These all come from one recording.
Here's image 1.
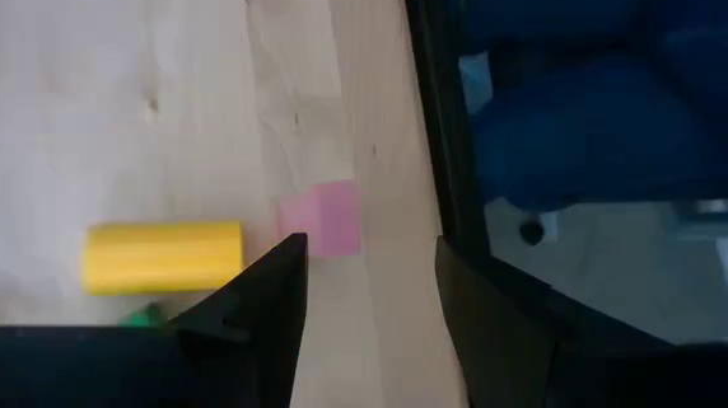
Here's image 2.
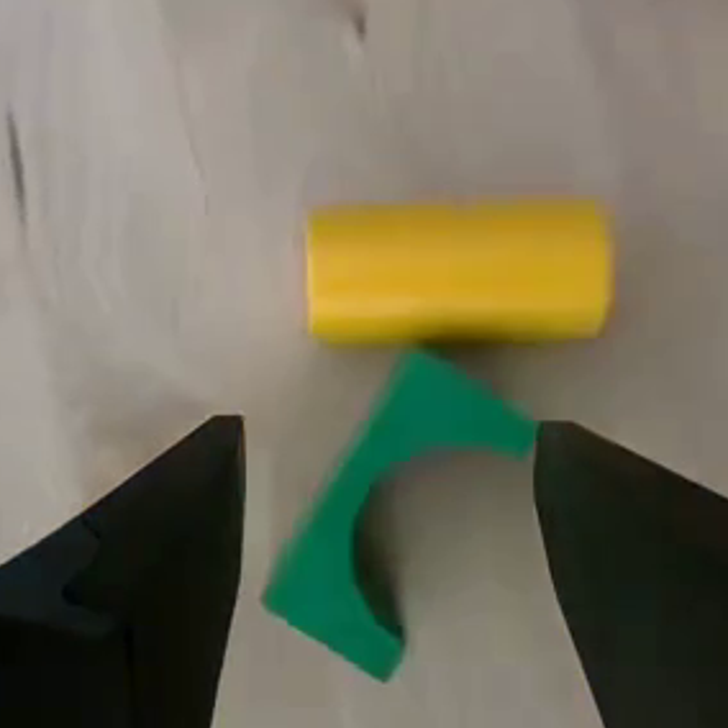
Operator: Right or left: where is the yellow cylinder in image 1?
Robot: left
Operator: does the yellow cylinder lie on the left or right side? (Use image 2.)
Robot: right
